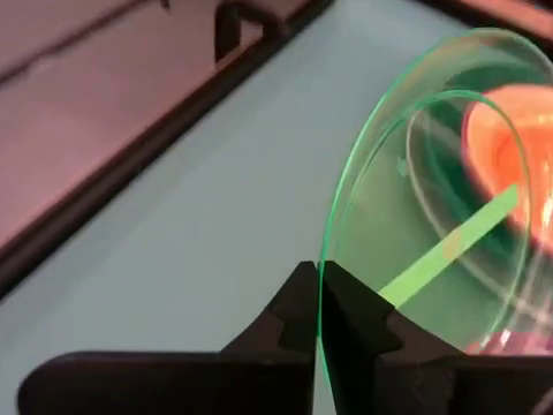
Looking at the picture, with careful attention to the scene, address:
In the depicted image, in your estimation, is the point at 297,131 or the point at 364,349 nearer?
the point at 364,349

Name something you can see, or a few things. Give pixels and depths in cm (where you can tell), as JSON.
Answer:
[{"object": "dark frame rail", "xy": [125, 166], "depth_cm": 27.5}, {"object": "small translucent lime green plate", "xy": [449, 173]}]

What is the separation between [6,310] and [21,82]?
160.6cm

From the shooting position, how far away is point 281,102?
1.134ft

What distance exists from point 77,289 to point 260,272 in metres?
0.118

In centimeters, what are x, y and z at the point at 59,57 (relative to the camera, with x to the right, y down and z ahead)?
(-91.5, -63.3, 157.1)

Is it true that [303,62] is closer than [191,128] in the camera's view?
No

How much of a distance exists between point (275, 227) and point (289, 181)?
0.044 metres

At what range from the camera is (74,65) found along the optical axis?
155.7 centimetres

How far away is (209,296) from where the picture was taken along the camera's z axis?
0.801ft

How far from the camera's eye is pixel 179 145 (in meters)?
0.305

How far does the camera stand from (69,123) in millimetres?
1386

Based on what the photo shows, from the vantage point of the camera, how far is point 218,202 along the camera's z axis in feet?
0.925

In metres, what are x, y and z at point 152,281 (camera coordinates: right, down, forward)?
(-0.081, 0.049, 0.245)

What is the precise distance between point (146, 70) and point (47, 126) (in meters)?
0.457

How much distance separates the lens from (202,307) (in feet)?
0.787

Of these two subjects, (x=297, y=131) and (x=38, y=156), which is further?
(x=38, y=156)

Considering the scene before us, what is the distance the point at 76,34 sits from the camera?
1658mm
